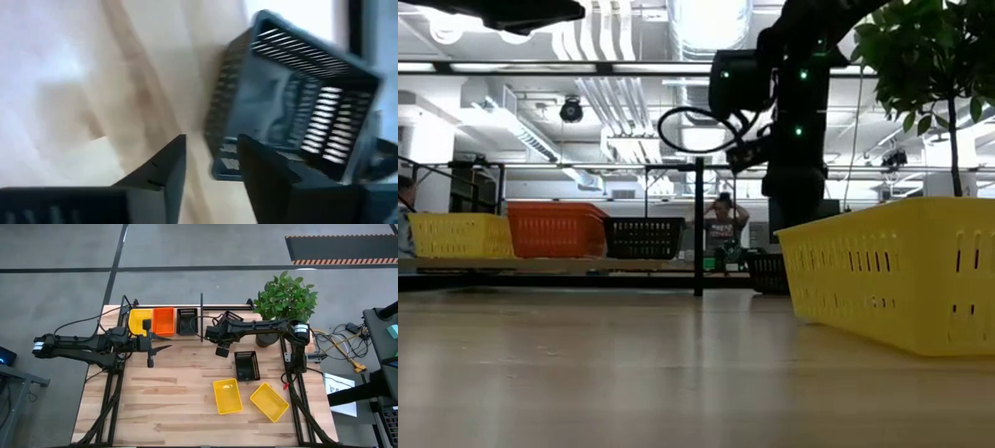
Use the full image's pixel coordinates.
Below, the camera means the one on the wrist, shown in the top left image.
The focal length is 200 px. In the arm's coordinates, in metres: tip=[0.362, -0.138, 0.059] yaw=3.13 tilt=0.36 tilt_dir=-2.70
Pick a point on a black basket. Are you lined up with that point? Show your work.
Black basket: pixel (292, 112)
Spot straight below the gripper: (181, 118)
Gap right in the picture ≈ 0.123 m
Gap up in the picture ≈ -0.003 m
Picture right, in the arm's axes = (cos(yaw), sin(yaw)) = (cos(3.13), sin(3.13)) = (-1.000, 0.012)
Picture up, in the arm's axes = (-sin(yaw), cos(yaw)) = (-0.012, -1.000)
Move = gap right × picture right + gap up × picture up = 0.123 × (-1.000, 0.012) + (-0.003) × (-0.012, -1.000) = (-0.123, 0.004) m
Goal = tip + move = (0.362, -0.138) + (-0.123, 0.004) = (0.239, -0.134) m
Distance to move = √((-0.123)² + 0.004²) = 0.123 m
Lined up (within 0.02 m)? 0.123 ≥ 0.02, so no
